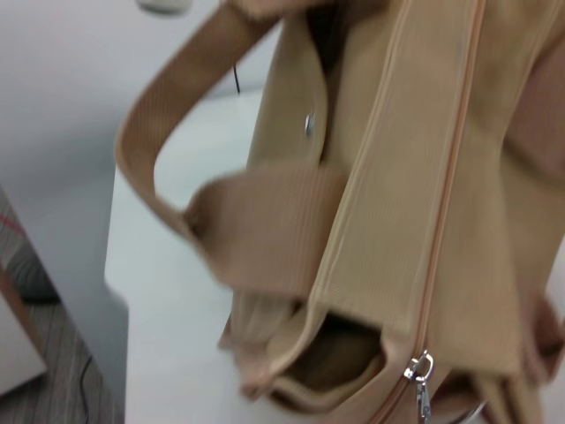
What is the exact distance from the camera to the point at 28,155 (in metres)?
0.828

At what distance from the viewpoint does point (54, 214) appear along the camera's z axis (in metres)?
0.892

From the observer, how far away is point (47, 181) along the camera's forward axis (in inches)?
33.81

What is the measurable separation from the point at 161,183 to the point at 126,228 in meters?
0.075

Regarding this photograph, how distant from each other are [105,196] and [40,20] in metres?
0.288

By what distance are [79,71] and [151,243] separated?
346 millimetres

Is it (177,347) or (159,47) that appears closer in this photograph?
(177,347)

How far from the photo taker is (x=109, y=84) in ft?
2.613

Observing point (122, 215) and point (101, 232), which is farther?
point (101, 232)

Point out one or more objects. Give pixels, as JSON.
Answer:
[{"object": "webbing handle", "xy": [265, 230]}]

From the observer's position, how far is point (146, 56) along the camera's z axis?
786 mm

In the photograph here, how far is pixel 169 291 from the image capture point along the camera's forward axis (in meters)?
0.513

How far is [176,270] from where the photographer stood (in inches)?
21.11

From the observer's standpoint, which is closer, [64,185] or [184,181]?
[184,181]

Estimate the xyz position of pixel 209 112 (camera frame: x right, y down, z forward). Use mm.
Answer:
(-118, -150, 800)

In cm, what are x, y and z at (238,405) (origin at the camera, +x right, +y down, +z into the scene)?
(-3.7, 14.5, 40.4)

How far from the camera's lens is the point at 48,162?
2.761 feet

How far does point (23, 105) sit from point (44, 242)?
247mm
